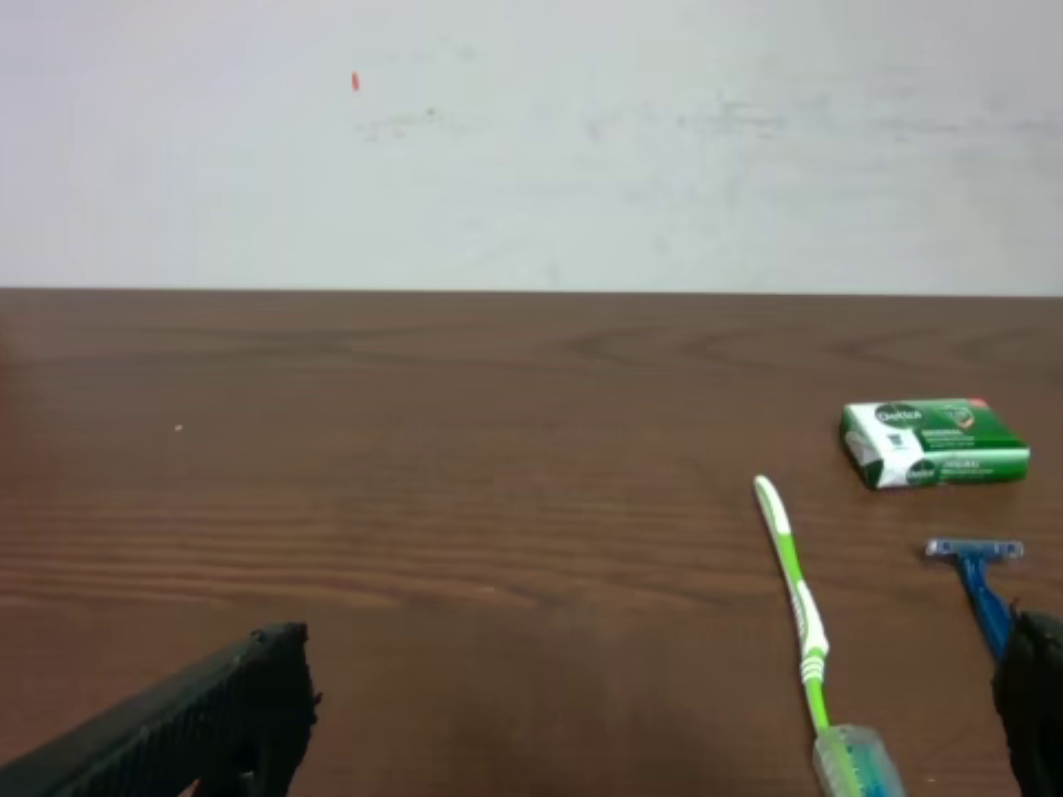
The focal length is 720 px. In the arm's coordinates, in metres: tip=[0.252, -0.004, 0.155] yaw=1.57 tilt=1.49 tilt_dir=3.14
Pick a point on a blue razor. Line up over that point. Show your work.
Blue razor: at (973, 554)
Spot straight below the gripper: below the image
Gap right in the image ≈ 0.164 m
Gap up in the image ≈ 0.189 m
Image right, in the arm's axes = (cos(yaw), sin(yaw)) = (cos(1.57), sin(1.57)) = (0.001, 1.000)
Image up, in the arm's axes = (-sin(yaw), cos(yaw)) = (-1.000, 0.001)
Move = gap right × image right + gap up × image up = 0.164 × (0.001, 1.000) + 0.189 × (-1.000, 0.001) = (-0.189, 0.164) m
New position = tip + move = (0.252, -0.004) + (-0.189, 0.164) = (0.063, 0.160) m
Distance to move = √((-0.189)² + 0.164²) = 0.250 m
Lined up before moving (within 0.02 m)? 0.250 ≥ 0.02, so no
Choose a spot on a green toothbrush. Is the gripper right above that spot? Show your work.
Green toothbrush: at (853, 742)
Spot straight below the gripper: below the image
Gap right in the image ≈ 0.083 m
Gap up in the image ≈ 0.091 m
Image right, in the arm's axes = (cos(yaw), sin(yaw)) = (cos(1.57), sin(1.57)) = (0.001, 1.000)
Image up, in the arm's axes = (-sin(yaw), cos(yaw)) = (-1.000, 0.001)
Move = gap right × image right + gap up × image up = 0.083 × (0.001, 1.000) + 0.091 × (-1.000, 0.001) = (-0.091, 0.083) m
New position = tip + move = (0.252, -0.004) + (-0.091, 0.083) = (0.161, 0.079) m
Distance to move = √((-0.091)² + 0.083²) = 0.123 m
Lined up (within 0.02 m)? 0.123 ≥ 0.02, so no
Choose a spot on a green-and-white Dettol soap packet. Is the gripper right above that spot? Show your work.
Green-and-white Dettol soap packet: at (924, 443)
Spot straight below the gripper: below the image
Gap right in the image ≈ 0.158 m
Gap up in the image ≈ 0.253 m
Image right, in the arm's axes = (cos(yaw), sin(yaw)) = (cos(1.57), sin(1.57)) = (0.001, 1.000)
Image up, in the arm's axes = (-sin(yaw), cos(yaw)) = (-1.000, 0.001)
Move = gap right × image right + gap up × image up = 0.158 × (0.001, 1.000) + 0.253 × (-1.000, 0.001) = (-0.253, 0.158) m
New position = tip + move = (0.252, -0.004) + (-0.253, 0.158) = (-0.001, 0.154) m
Distance to move = √((-0.253)² + 0.158²) = 0.298 m
Lined up (within 0.02 m)? 0.298 ≥ 0.02, so no
